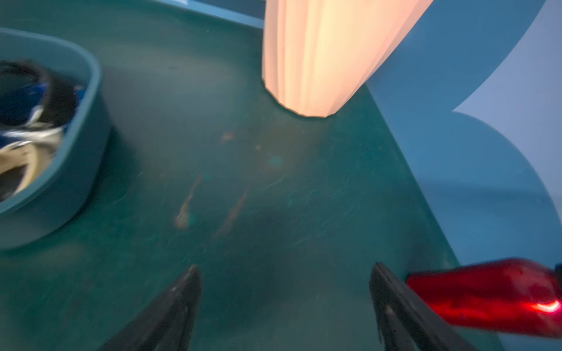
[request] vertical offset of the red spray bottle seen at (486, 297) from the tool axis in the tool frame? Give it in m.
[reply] Down by 0.072 m.
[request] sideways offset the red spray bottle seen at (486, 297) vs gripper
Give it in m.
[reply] Right by 0.169 m.
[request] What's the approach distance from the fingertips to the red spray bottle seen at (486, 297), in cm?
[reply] Approximately 3.9 cm.
